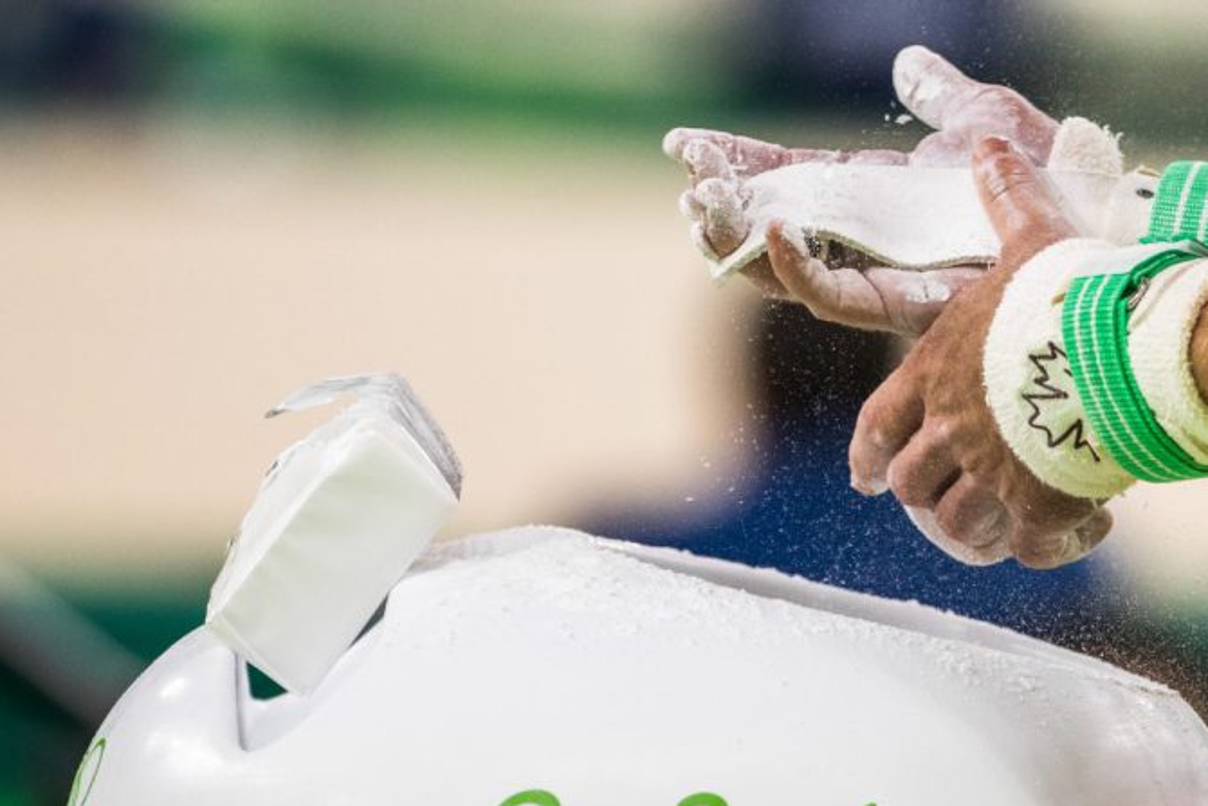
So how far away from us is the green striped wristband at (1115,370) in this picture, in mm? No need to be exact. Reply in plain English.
It's roughly 1094 mm from the lens.
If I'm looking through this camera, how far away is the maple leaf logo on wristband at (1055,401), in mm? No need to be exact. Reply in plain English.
The camera is 1122 mm from the maple leaf logo on wristband at (1055,401).
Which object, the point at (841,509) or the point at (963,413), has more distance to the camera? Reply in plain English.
Probably the point at (841,509).
